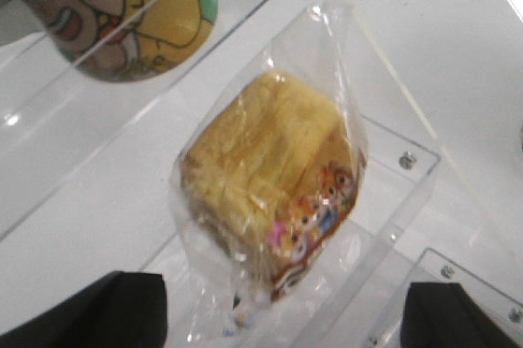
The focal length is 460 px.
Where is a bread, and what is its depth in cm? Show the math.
Pixel: (268, 172)
Endpoints: (217, 238), (339, 113)
Size in pixels = sqrt((339 - 217)^2 + (238 - 113)^2) = 175 px
True size: about 6.5 cm
Depth = focal length * true size / size in pixels = 460 * 6.5 / 175 = 17.1 cm
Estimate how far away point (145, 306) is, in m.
0.097
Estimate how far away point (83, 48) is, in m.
0.153
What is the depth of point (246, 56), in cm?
45.7
